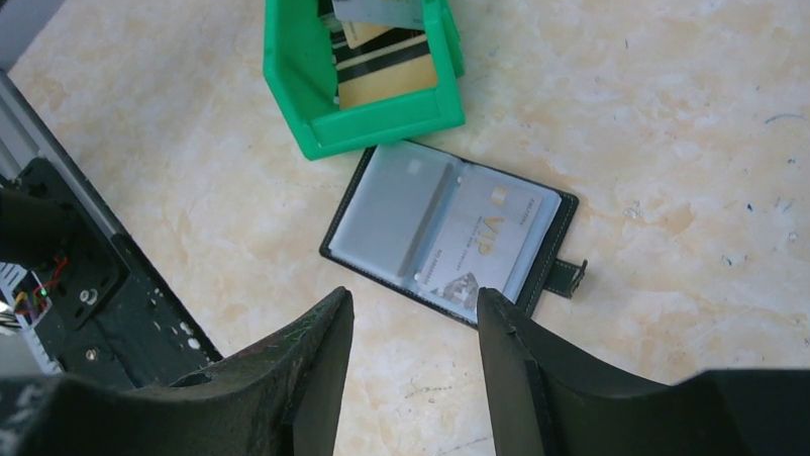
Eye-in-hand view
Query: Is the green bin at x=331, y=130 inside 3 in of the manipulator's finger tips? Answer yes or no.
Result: No.
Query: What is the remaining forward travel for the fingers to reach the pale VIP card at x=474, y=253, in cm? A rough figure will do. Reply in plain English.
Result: Looking down the gripper's axis, the fingertips are behind the pale VIP card at x=474, y=253 by 9 cm.
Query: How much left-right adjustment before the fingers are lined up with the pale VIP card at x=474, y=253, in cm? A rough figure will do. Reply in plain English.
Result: For the fingers to line up with the pale VIP card at x=474, y=253, the hand should shift 3 cm to the right.
